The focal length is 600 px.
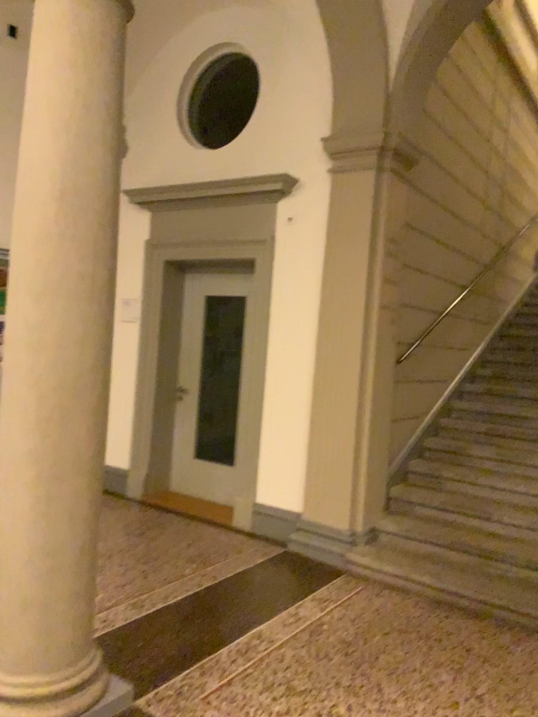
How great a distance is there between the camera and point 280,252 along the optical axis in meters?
4.62

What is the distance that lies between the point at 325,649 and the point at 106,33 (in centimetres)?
284

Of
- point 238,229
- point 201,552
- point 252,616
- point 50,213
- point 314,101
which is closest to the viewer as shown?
point 50,213

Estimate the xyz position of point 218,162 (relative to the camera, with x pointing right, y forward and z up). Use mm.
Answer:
(-402, 4863, 1534)

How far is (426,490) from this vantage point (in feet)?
14.7

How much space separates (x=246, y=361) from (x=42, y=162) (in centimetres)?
292

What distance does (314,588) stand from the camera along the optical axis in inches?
141

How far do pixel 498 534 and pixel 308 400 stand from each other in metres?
1.58

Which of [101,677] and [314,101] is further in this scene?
[314,101]

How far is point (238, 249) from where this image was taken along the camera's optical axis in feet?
16.1

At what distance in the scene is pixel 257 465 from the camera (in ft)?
15.5

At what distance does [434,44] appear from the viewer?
3986 mm

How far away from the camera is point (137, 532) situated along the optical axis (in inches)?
175

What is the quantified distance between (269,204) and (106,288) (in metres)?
2.74

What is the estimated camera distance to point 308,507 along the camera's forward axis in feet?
14.6

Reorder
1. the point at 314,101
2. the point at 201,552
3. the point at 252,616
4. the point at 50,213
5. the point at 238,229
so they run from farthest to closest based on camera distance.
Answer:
the point at 238,229 → the point at 314,101 → the point at 201,552 → the point at 252,616 → the point at 50,213

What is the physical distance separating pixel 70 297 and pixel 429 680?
2.27m

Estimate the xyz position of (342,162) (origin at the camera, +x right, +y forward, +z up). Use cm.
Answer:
(52, 421, 133)

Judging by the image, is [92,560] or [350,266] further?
[350,266]

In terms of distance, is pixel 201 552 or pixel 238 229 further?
pixel 238 229

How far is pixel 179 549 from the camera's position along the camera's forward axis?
408 cm

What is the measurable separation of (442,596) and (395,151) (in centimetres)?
291

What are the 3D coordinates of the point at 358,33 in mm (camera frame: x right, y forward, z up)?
(614, 4035, 2144)
